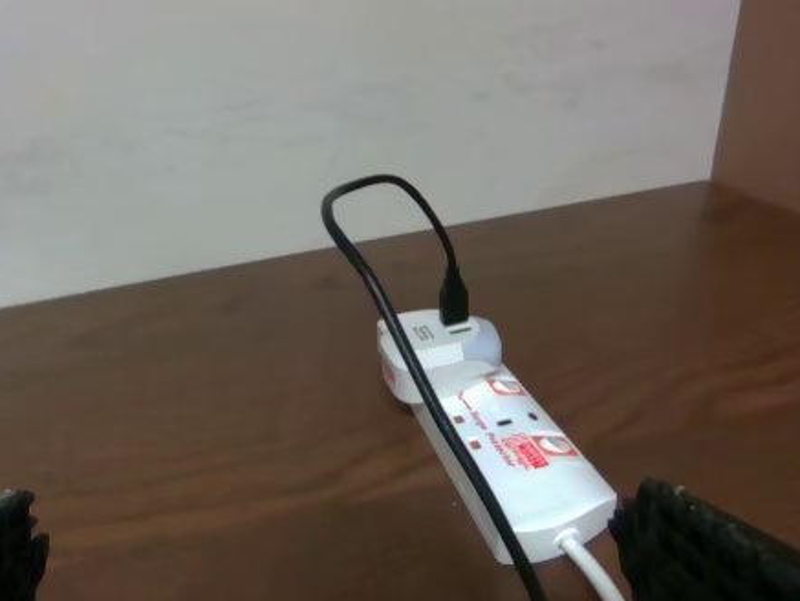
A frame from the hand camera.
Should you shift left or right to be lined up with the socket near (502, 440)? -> Right.
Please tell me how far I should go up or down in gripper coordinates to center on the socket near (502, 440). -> Down: 4.5 inches.
